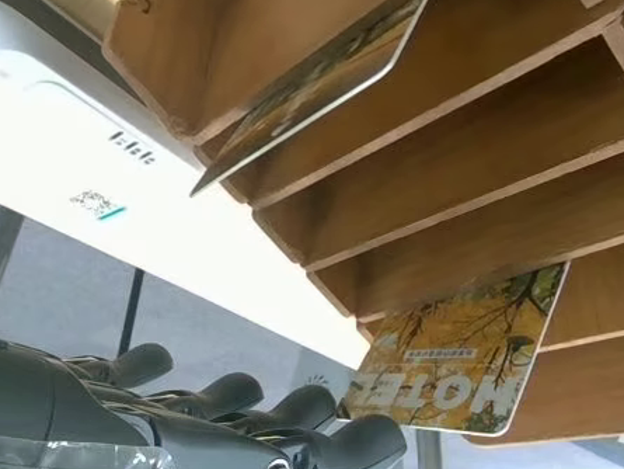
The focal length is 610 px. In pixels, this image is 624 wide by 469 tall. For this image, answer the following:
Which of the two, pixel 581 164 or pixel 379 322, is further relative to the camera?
pixel 379 322

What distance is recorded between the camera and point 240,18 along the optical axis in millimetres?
178

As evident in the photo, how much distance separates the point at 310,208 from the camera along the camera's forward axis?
18.2 centimetres

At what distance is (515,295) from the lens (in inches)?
6.31

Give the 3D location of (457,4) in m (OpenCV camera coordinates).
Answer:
(0.034, -0.054, 0.147)

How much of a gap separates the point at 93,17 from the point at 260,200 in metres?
0.121

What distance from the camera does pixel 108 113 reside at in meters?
0.233

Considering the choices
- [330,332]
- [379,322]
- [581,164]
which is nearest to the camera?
[581,164]

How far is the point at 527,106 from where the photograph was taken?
0.498 ft

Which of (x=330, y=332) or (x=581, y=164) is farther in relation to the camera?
(x=330, y=332)

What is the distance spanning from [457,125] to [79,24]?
5.96 inches

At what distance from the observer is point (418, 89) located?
14.4 cm

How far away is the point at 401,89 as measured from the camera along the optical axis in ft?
0.482

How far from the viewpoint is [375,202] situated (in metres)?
0.168

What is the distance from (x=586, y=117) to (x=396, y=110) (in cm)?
4.1

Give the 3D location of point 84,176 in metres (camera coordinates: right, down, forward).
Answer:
(-0.105, -0.027, 0.271)

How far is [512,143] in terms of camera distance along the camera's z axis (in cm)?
15.0

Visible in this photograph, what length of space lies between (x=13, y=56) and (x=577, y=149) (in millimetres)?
186

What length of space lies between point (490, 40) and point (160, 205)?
7.67 inches

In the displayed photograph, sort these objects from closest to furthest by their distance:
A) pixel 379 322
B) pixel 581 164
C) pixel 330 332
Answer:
pixel 581 164, pixel 379 322, pixel 330 332

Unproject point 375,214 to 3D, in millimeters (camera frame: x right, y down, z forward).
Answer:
(16, -5, 167)
